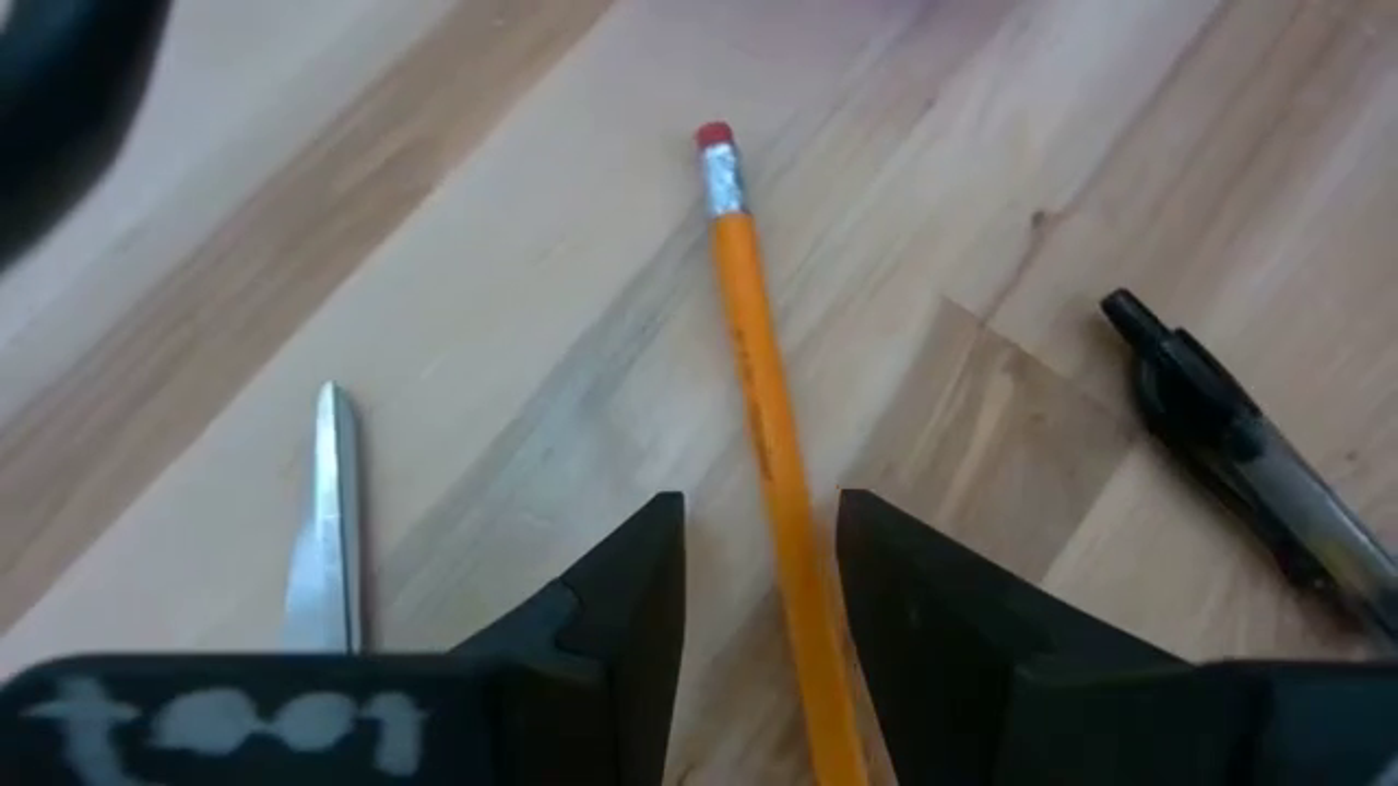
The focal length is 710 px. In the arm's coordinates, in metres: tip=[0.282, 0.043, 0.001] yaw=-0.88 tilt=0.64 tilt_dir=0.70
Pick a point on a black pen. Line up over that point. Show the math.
Black pen: pixel (1235, 446)
Going straight down, the gripper lands at: (767, 527)
Offset right in the image: about 0.073 m
Offset up in the image: about 0.012 m
Image right, in the arm's axes = (cos(yaw), sin(yaw)) = (cos(-0.88), sin(-0.88)) = (0.637, -0.771)
Image up, in the arm's axes = (-sin(yaw), cos(yaw)) = (0.771, 0.637)
Move = offset right * image right + offset up * image up = 0.073 * (0.637, -0.771) + 0.012 * (0.771, 0.637) = (0.056, -0.049) m
Target = tip + move = (0.282, 0.043) + (0.056, -0.049) = (0.338, -0.006) m
Length of the move = sqrt(0.056^2 + (-0.049)^2) = 0.074 m
Lined up before the move (within 0.02 m)? 0.074 >= 0.02, so no
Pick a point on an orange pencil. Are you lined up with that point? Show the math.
Orange pencil: pixel (752, 374)
Going straight down, the gripper lands at: (767, 527)
Offset right in the image: about -0.002 m
Offset up in the image: about 0.025 m
Image right, in the arm's axes = (cos(yaw), sin(yaw)) = (cos(-0.88), sin(-0.88)) = (0.637, -0.771)
Image up, in the arm's axes = (-sin(yaw), cos(yaw)) = (0.771, 0.637)
Move = offset right * image right + offset up * image up = -0.002 * (0.637, -0.771) + 0.025 * (0.771, 0.637) = (0.018, 0.017) m
Target = tip + move = (0.282, 0.043) + (0.018, 0.017) = (0.300, 0.060) m
Length of the move = sqrt(0.018^2 + 0.017^2) = 0.025 m
Lined up (within 0.02 m)? 0.025 >= 0.02, so no
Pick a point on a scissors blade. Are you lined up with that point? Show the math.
Scissors blade: pixel (330, 514)
Going straight down, the gripper lands at: (767, 527)
Offset right in the image: about -0.072 m
Offset up in the image: about 0.002 m
Image right, in the arm's axes = (cos(yaw), sin(yaw)) = (cos(-0.88), sin(-0.88)) = (0.637, -0.771)
Image up, in the arm's axes = (-sin(yaw), cos(yaw)) = (0.771, 0.637)
Move = offset right * image right + offset up * image up = -0.072 * (0.637, -0.771) + 0.002 * (0.771, 0.637) = (-0.044, 0.057) m
Target = tip + move = (0.282, 0.043) + (-0.044, 0.057) = (0.238, 0.100) m
Length of the move = sqrt((-0.044)^2 + 0.057^2) = 0.072 m
Lined up (within 0.02 m)? 0.072 >= 0.02, so no
